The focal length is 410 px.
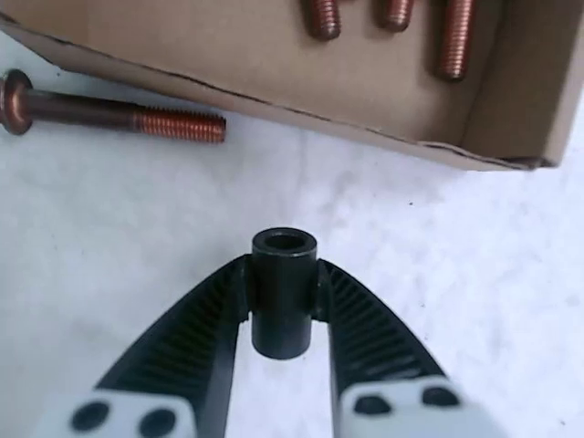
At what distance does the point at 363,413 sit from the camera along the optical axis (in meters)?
0.07

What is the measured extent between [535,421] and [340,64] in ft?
0.53

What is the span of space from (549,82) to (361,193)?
0.225 ft

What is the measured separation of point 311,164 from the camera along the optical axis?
0.15m

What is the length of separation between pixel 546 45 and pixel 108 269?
0.547ft

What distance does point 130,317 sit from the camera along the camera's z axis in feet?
0.50

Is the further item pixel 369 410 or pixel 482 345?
pixel 482 345

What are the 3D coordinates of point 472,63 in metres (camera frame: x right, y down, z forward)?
(0.067, -0.060, 0.160)

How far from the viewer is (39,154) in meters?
0.15

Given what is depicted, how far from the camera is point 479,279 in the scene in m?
0.16

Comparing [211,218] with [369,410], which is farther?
[211,218]

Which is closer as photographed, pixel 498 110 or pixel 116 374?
pixel 116 374

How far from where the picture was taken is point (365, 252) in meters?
0.16

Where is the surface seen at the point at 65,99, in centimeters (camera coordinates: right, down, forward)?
(-8.1, -4.2, 14.3)

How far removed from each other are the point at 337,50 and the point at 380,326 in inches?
4.17

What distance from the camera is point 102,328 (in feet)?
0.50

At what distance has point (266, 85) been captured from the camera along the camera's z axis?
0.15 m

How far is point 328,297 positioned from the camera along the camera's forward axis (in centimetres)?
11.8

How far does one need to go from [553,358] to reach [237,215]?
0.451ft

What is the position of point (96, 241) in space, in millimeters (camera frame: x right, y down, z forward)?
(-74, 8, 150)

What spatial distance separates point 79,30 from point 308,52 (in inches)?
3.20
